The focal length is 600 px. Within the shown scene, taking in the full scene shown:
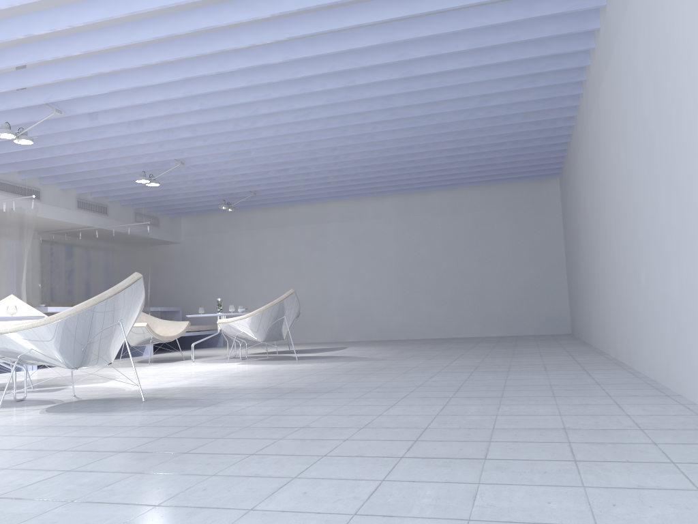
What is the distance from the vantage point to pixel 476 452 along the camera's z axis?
73.5 inches

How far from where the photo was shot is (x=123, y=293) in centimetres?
350

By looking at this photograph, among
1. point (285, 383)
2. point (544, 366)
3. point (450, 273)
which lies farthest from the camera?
point (450, 273)

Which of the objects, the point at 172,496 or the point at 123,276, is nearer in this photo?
the point at 172,496

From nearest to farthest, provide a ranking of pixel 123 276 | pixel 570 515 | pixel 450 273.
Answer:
pixel 570 515, pixel 123 276, pixel 450 273

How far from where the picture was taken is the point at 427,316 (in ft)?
33.9

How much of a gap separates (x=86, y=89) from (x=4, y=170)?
10.5 feet

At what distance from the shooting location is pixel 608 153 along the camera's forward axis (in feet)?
14.7

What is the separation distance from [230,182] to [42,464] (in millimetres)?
7406

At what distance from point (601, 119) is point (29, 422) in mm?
4359

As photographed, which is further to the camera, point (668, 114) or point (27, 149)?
point (27, 149)

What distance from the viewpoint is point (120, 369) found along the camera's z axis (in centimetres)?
627

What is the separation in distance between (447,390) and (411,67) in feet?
9.79

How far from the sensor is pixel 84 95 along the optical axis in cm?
525

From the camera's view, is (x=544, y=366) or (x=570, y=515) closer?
(x=570, y=515)

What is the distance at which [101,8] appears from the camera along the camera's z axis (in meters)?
3.97

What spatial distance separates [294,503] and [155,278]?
36.3 ft

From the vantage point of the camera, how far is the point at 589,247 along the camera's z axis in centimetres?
620

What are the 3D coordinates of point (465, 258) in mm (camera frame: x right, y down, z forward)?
(1976, -63, 10217)

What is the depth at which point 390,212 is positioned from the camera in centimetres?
1063

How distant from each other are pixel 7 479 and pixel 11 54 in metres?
3.90

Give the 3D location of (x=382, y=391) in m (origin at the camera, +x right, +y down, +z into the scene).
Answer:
(0.19, 0.74, 3.44)

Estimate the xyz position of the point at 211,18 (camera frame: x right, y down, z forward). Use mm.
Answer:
(-940, -1664, 4139)
